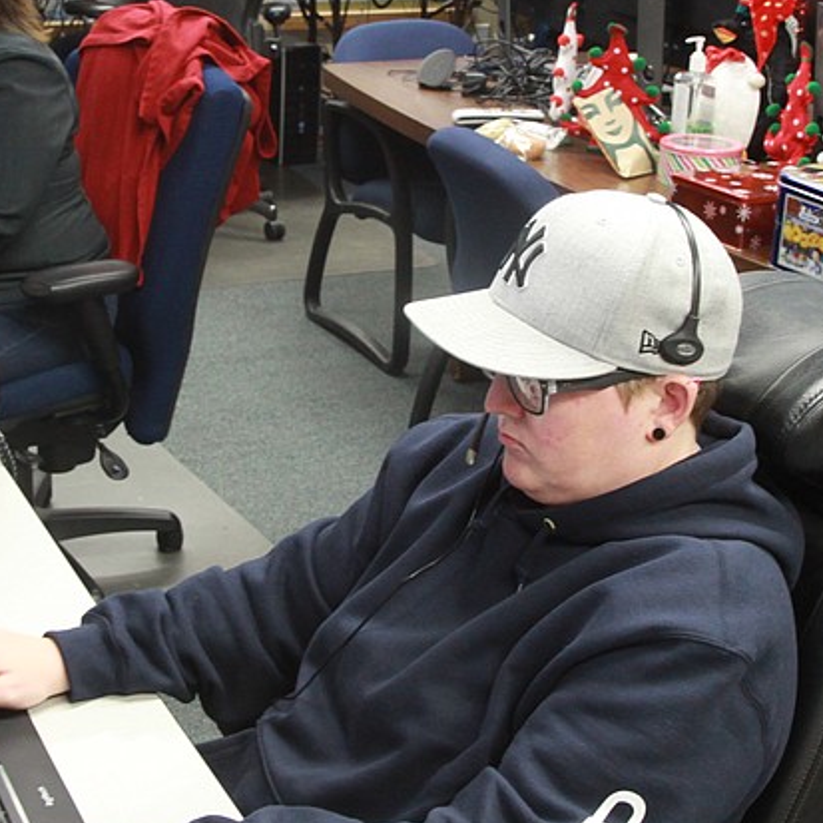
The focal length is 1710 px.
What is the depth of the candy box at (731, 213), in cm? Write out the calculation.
Edges: (671, 199), (778, 199)
Real size ~ 19.3 cm
Size in the image = 778 - 671 = 107 px
Depth = focal length * real size / size in the image = 1710 * 19.3 / 107 = 308.4 cm
